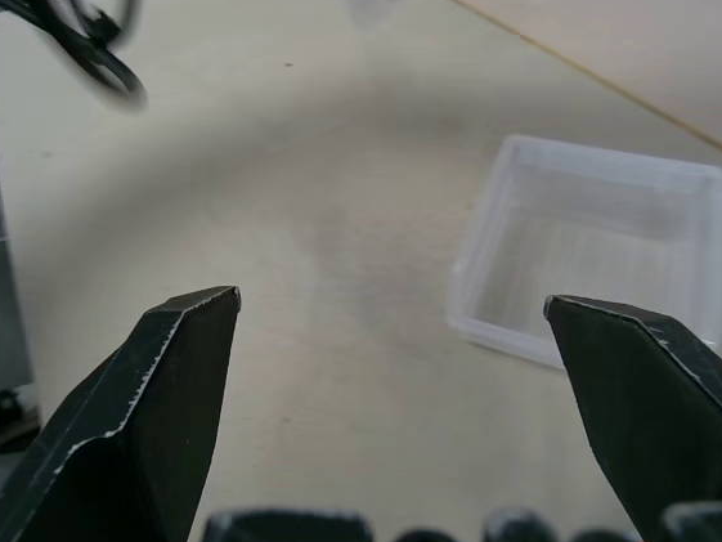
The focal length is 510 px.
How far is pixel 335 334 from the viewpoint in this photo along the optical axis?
25.7cm

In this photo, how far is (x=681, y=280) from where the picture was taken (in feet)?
0.81

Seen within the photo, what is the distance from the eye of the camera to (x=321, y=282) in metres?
0.28

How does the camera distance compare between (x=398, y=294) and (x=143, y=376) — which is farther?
(x=398, y=294)

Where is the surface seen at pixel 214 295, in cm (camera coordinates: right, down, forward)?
(-2.6, 0.4, 8.9)

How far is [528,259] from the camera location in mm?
266

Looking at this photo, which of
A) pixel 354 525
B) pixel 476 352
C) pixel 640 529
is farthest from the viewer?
pixel 476 352

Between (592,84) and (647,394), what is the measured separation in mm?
326

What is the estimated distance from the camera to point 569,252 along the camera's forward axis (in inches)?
10.43

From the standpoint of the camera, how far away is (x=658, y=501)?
72mm

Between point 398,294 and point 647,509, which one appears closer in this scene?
point 647,509

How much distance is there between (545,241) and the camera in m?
0.27

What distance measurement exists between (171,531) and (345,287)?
0.21 m

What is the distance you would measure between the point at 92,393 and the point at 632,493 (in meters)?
0.08

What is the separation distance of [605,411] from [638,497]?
13 mm

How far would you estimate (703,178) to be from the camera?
261mm

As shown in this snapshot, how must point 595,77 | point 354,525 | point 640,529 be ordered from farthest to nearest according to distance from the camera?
point 595,77
point 640,529
point 354,525

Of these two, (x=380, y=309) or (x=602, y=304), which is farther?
(x=380, y=309)

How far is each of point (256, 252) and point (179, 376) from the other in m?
0.23

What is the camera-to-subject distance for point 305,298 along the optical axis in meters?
0.27

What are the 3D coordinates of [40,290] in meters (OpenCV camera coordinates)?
(-0.194, 0.012, 0.301)

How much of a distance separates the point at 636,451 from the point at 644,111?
0.31 meters

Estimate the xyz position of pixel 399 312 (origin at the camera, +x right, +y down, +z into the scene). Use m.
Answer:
(0.019, 0.021, 0.259)
